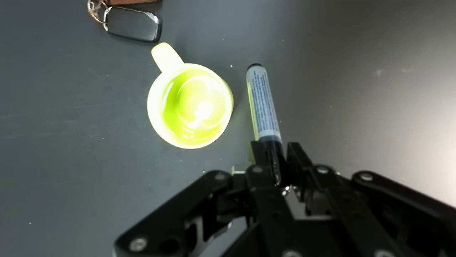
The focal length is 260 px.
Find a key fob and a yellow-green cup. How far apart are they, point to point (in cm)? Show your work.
Key fob: at (133, 24), depth ≈ 33.9 cm
Yellow-green cup: at (190, 95), depth ≈ 35.5 cm
Offset in the image plane ≈ 11.5 cm
Depth offset = 35.5 − 33.9 = 1.6 cm
Total distance = √(offset in the image plane² + depth offset²) = √(11.5² + 1.6²) = 11.6 cm
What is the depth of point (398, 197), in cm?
10.5
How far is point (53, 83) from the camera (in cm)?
36.8
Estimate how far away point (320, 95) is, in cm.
35.1
